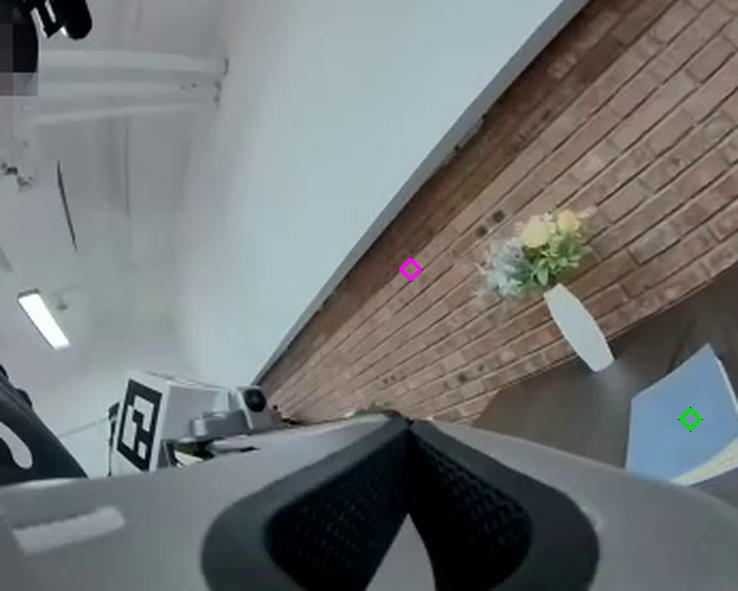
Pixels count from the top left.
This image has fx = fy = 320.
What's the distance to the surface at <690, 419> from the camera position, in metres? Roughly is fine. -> 0.27 meters
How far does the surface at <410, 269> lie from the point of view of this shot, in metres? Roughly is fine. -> 1.10 meters
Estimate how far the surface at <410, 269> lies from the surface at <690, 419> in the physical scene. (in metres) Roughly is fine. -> 0.90 meters
